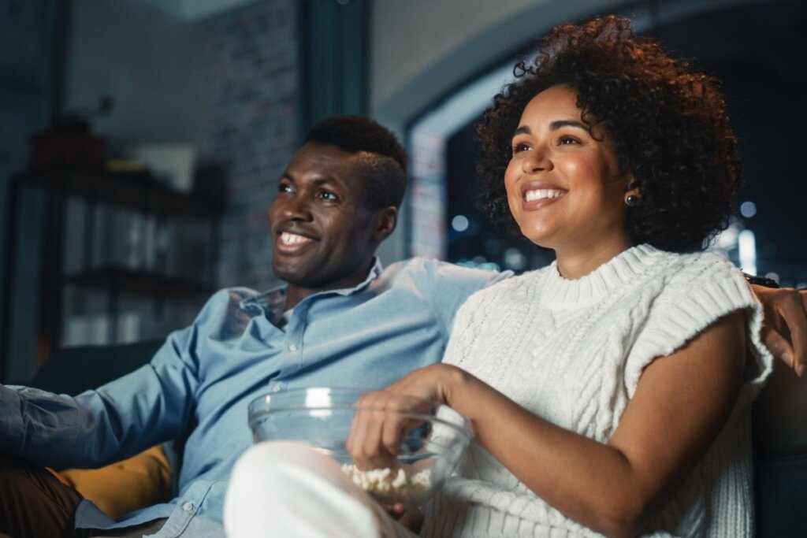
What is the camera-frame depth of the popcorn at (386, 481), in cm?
105.5
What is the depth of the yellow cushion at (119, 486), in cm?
190.2
